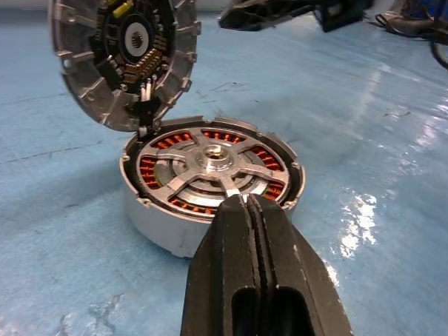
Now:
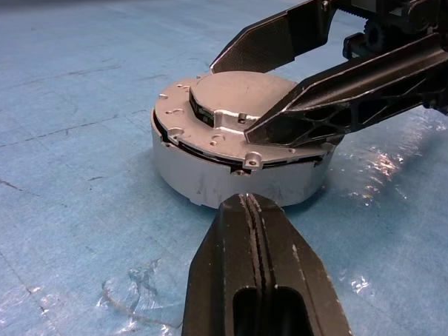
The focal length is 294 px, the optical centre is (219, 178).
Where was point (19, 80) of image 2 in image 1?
[12, 98]
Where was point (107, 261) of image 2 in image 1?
[70, 294]
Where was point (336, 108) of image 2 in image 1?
moved
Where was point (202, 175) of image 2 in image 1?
[170, 215]
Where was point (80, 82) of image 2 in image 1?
[71, 104]
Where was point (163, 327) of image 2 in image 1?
out of view
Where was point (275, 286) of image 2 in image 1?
on the gripper
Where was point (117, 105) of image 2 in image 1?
[104, 130]
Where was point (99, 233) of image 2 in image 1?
[67, 263]
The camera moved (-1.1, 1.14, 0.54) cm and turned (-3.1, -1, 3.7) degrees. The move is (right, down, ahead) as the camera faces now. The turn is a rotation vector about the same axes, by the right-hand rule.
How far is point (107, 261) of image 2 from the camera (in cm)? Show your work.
Match in image 1: (70, 294)
Lens distortion: small
Corrected for the turn = (70, 294) rotated by (3.1, 1, -3.7) degrees = (86, 284)
Parallax in y = 284 − 261 = 23 px
Pixels from centre = 284 − 178 = 106 px
Depth = (focal length × move down − pixels from centre × move ahead) ÷ parallax = (294 × 1.14 − 106 × 0.54) ÷ 23 = (335.16 − 57.24) ÷ 23 = 277.92 ÷ 23 = 12.1 cm
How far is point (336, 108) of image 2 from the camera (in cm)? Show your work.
Match in image 1: it moved, so can't triangulate
Depth by eye ≈ 10.9 cm
